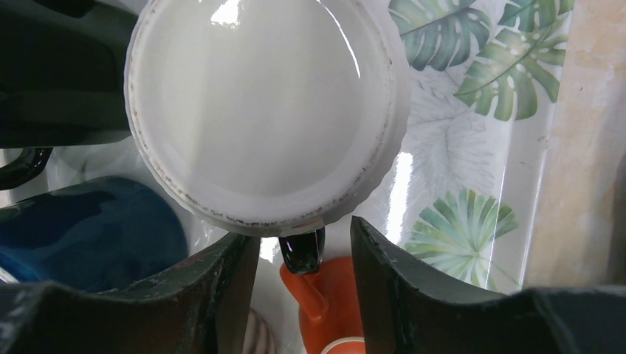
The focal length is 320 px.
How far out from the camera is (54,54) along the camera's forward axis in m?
0.121

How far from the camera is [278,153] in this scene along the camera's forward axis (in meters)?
0.091

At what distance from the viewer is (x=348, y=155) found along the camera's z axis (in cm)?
8.9

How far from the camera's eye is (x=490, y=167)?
182 mm

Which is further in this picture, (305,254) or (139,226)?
(139,226)

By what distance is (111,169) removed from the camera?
7.84 inches

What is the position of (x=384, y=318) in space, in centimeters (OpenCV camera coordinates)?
(1.9, 3.7, 8.3)

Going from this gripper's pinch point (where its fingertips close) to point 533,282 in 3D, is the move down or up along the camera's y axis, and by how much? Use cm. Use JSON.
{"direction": "down", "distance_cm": 4.5}

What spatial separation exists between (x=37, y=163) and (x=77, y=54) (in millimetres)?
93

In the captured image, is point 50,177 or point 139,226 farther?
point 50,177

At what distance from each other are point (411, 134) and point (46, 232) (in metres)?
0.181

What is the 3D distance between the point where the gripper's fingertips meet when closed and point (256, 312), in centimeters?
9.7

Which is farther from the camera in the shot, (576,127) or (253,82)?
(576,127)

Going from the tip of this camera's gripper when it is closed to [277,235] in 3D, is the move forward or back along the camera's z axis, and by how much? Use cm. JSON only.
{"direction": "back", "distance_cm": 5.0}

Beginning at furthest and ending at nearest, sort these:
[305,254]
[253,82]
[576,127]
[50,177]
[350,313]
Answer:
[50,177]
[576,127]
[350,313]
[305,254]
[253,82]

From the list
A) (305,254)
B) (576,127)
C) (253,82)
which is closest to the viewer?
(253,82)

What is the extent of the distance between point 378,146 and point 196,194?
5.4 centimetres

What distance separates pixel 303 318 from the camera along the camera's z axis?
0.561 ft

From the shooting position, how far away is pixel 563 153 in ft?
0.601

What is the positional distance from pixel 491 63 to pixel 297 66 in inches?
5.32

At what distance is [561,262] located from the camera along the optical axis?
0.195 metres

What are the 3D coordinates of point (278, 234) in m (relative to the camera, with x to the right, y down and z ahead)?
(-0.011, 0.017, 0.099)

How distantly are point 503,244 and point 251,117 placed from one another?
170 millimetres

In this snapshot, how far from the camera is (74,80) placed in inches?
5.20

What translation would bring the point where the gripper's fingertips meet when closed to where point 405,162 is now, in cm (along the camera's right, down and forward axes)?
(5.7, -3.0, 3.5)

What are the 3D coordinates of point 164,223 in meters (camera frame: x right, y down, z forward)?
(-0.088, 0.026, 0.188)

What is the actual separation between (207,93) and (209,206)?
3.2 cm
